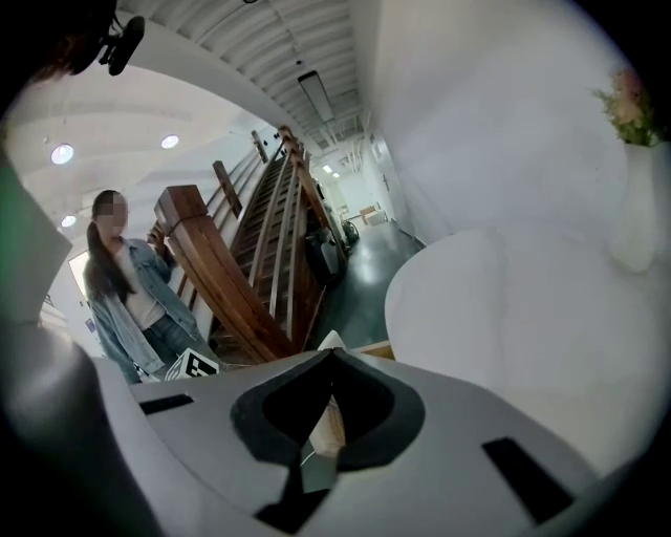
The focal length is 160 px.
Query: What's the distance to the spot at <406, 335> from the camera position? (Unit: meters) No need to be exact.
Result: The distance between the lens and the spot at <406, 335> is 0.20 meters.
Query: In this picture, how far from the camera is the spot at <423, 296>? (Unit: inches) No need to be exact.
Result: In this image, the depth of the spot at <423, 296> is roughly 10 inches.
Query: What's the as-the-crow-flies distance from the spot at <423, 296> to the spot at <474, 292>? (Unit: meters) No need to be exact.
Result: From the spot at <423, 296> to the spot at <474, 292> it is 0.09 meters.
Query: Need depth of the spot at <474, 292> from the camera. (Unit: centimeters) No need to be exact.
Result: The spot at <474, 292> lies at roughly 20 centimeters from the camera.
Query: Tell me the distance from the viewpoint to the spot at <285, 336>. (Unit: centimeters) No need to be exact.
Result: The camera sees the spot at <285, 336> at a depth of 80 centimeters.
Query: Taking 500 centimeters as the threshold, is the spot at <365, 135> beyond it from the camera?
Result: no
